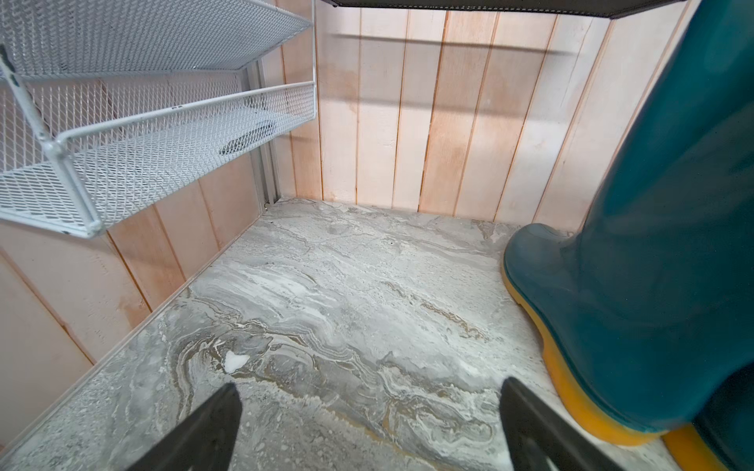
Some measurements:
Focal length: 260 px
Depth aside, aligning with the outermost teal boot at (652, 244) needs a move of 0.167 meters to the right and 0.016 meters up.
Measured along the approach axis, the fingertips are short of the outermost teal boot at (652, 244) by 0.076 meters.
